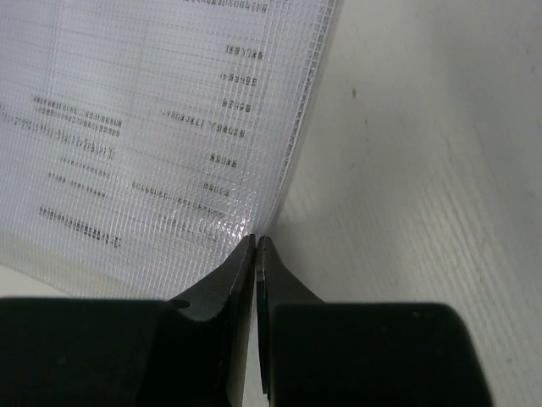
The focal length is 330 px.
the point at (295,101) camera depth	13.7 cm
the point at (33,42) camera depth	18.0 cm
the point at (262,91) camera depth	14.1 cm
